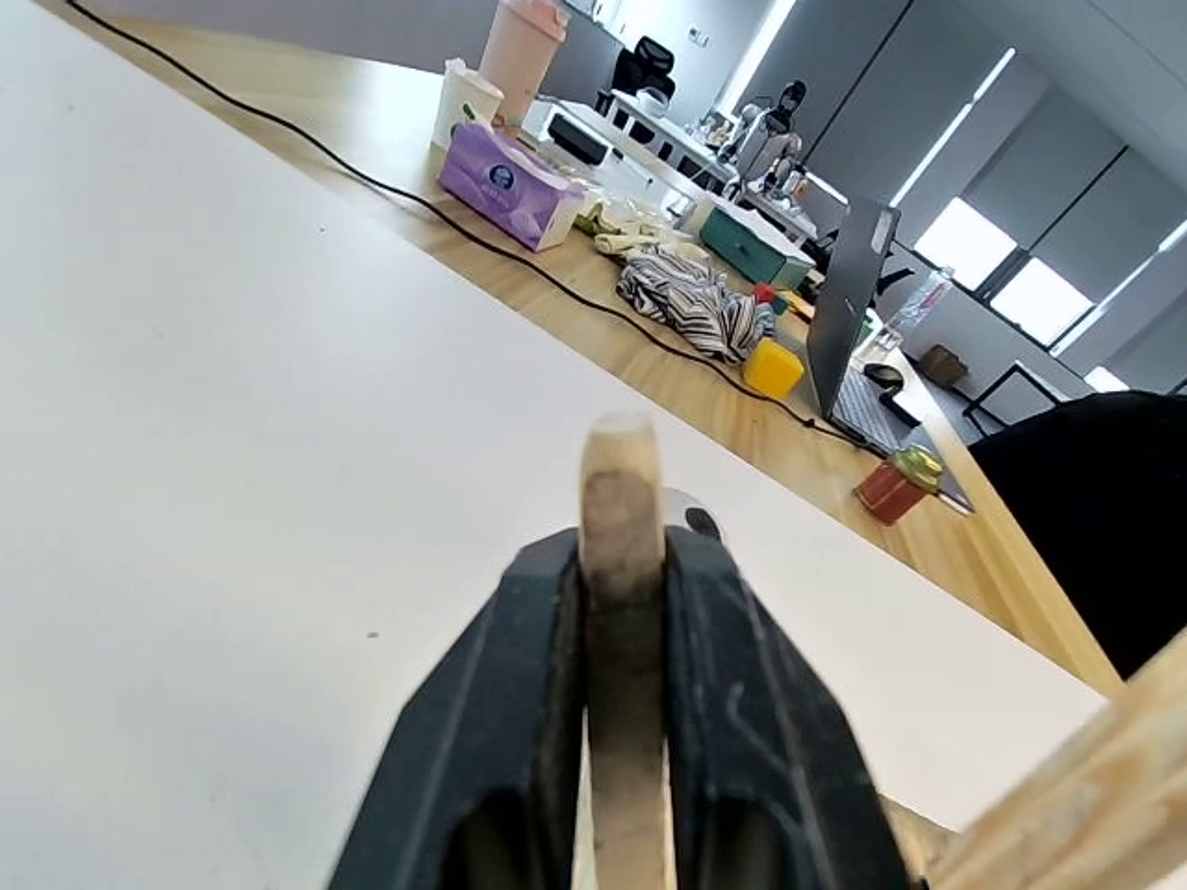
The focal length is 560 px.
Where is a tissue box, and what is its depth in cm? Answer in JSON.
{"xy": [488, 171], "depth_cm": 58.3}
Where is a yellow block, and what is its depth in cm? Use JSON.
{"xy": [772, 371], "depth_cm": 65.3}
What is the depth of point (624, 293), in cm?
66.7
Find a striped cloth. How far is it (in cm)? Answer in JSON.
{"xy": [670, 288], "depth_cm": 67.4}
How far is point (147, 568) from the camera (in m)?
0.18
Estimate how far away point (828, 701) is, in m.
0.06
